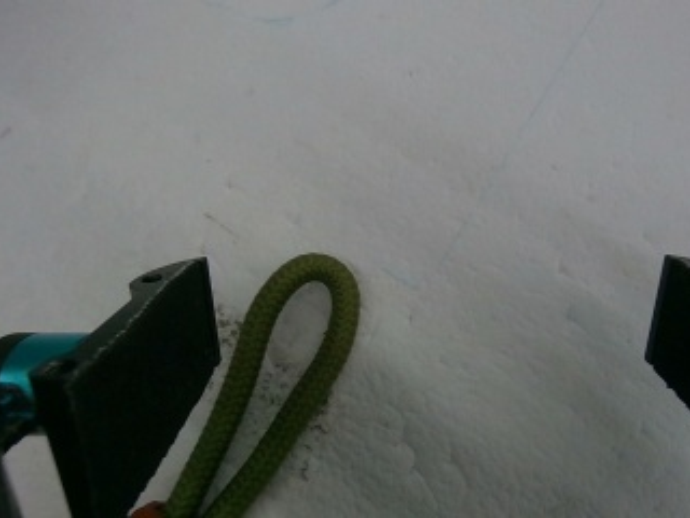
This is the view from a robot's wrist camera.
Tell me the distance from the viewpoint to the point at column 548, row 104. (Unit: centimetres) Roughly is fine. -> 12 cm
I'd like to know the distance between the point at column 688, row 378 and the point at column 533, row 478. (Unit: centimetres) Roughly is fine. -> 4 cm
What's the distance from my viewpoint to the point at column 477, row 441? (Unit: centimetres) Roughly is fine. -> 10 cm
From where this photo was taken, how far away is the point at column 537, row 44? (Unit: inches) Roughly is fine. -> 5 in
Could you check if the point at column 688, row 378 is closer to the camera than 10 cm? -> yes
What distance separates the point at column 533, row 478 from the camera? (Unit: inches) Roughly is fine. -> 4 in
